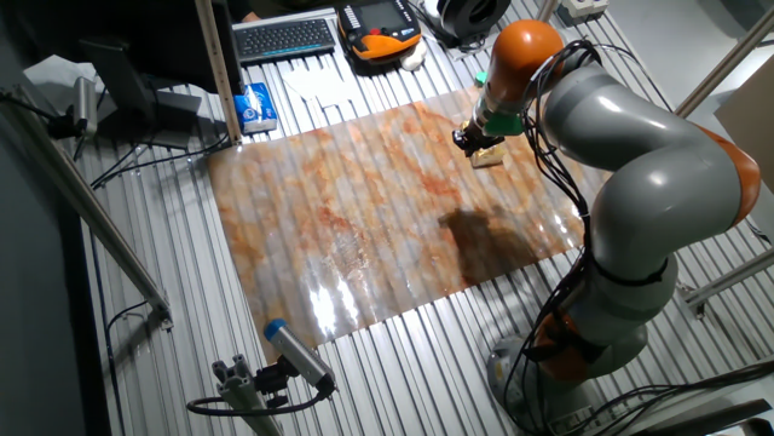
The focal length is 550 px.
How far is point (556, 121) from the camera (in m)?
0.86
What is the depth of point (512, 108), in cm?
106.8
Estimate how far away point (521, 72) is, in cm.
95.0
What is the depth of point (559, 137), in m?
0.86
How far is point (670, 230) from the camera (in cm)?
68.4
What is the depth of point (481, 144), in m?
1.28
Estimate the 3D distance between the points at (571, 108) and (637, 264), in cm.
25.2
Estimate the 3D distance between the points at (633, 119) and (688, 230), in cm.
18.8
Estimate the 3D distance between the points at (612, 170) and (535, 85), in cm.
22.6
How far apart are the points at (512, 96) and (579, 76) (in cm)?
18.7
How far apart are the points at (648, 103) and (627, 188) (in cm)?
18.1
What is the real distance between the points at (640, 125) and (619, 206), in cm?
15.9
